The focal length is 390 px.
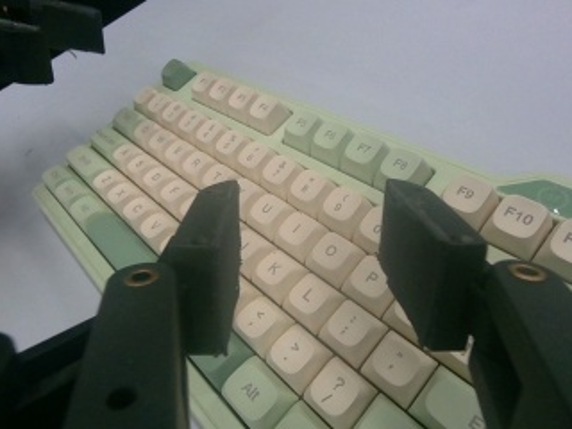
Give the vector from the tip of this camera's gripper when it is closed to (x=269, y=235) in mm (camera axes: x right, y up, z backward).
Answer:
(-15, -2, -55)

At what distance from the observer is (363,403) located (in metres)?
0.117

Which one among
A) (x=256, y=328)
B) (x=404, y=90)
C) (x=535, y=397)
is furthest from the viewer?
(x=404, y=90)

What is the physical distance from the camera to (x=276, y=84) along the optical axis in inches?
11.33

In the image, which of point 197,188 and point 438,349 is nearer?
point 438,349

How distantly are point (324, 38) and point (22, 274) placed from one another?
271mm

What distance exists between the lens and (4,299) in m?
0.222

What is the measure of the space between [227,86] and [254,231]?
10.2 centimetres

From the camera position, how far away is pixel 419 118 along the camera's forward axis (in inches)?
8.99

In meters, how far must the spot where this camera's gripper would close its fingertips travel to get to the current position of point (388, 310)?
0.043

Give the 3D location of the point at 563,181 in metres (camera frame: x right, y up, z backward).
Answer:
(0.103, 0.012, -0.144)

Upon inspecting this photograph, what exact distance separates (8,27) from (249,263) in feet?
0.481

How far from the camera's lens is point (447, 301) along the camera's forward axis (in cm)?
7.7

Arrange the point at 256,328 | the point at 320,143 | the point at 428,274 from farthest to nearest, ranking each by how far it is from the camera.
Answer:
the point at 320,143, the point at 256,328, the point at 428,274

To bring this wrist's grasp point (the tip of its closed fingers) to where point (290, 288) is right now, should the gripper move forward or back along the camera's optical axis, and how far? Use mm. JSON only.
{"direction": "forward", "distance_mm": 35}

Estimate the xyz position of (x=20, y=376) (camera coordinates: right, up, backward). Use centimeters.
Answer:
(-4.2, -2.5, -6.0)

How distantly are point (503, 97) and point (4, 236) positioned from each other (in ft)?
1.066

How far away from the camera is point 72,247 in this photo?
0.203 m

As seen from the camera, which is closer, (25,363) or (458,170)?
(25,363)

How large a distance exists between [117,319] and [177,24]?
0.408m

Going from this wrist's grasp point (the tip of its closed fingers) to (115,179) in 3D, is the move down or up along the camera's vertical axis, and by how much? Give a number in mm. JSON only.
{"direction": "up", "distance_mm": 26}

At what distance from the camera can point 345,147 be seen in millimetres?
177

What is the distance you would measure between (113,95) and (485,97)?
293 mm

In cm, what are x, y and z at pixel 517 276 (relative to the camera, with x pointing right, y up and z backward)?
(4.2, -1.1, -7.0)

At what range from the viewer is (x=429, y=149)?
0.212 meters

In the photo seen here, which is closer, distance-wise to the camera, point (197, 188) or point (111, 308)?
point (111, 308)

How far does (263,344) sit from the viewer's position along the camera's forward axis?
0.137m
